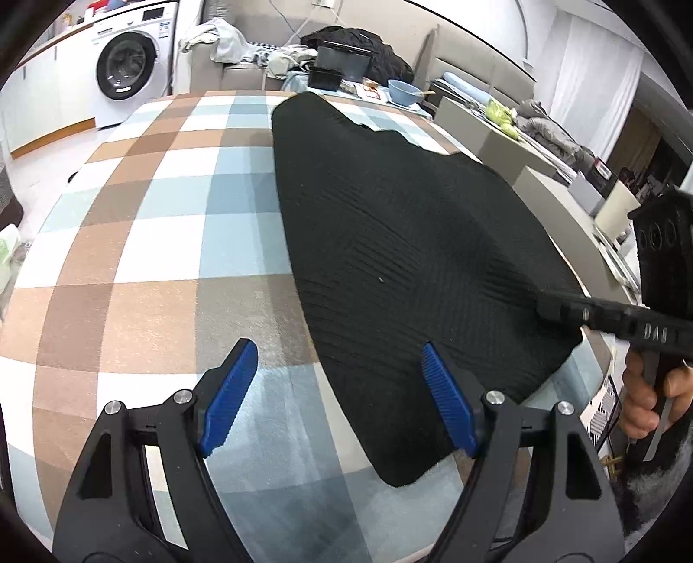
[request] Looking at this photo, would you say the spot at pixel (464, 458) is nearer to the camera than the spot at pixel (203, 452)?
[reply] No.
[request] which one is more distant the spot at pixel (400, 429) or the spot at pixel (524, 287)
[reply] The spot at pixel (524, 287).
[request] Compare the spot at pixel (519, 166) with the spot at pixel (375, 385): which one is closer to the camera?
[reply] The spot at pixel (375, 385).
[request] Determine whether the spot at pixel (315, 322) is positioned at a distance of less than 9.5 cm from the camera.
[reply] No.
